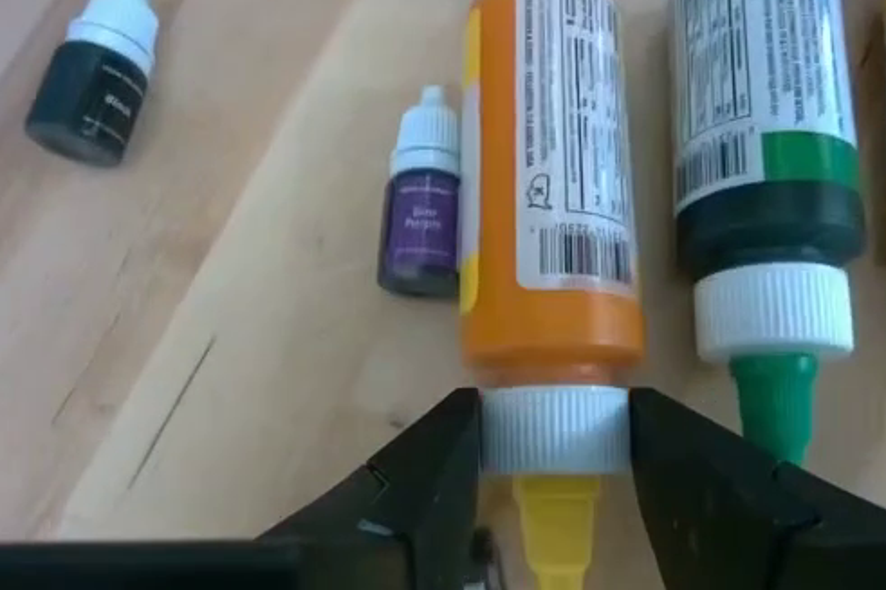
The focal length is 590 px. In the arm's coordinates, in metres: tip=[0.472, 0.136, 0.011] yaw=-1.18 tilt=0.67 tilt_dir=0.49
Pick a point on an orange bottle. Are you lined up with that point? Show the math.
Orange bottle: pixel (549, 179)
Where the gripper would land if lowered vertically: (567, 423)
Error right in the picture ≈ -0.003 m
Error up in the picture ≈ 0.041 m
Picture right, in the arm's axes = (cos(yaw), sin(yaw)) = (cos(-1.18), sin(-1.18)) = (0.381, -0.925)
Picture up, in the arm's axes = (-sin(yaw), cos(yaw)) = (0.925, 0.381)
Move = error right * picture right + error up * picture up = -0.003 * (0.381, -0.925) + 0.041 * (0.925, 0.381) = (0.037, 0.018) m
New position = tip + move = (0.472, 0.136) + (0.037, 0.018) = (0.509, 0.154) m
Length of the move = sqrt(0.037^2 + 0.018^2) = 0.041 m
Lined up (within 0.02 m)? 0.041 >= 0.02, so no
